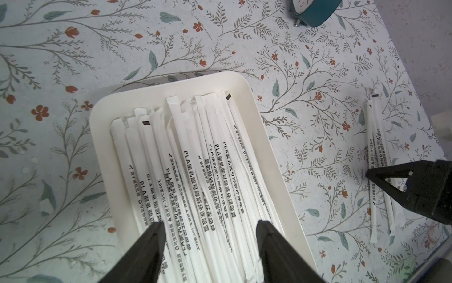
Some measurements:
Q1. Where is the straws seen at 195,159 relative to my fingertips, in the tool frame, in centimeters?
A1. 3 cm to the left, 2 cm down, 10 cm forward

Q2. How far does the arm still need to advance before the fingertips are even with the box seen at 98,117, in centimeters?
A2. roughly 9 cm

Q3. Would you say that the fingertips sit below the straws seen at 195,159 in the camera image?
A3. yes

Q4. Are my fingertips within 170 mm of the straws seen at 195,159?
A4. yes

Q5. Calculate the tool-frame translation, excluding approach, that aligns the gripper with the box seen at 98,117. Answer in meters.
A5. 0.12 m to the left, 0.03 m up

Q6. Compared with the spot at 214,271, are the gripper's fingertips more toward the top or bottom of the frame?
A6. top

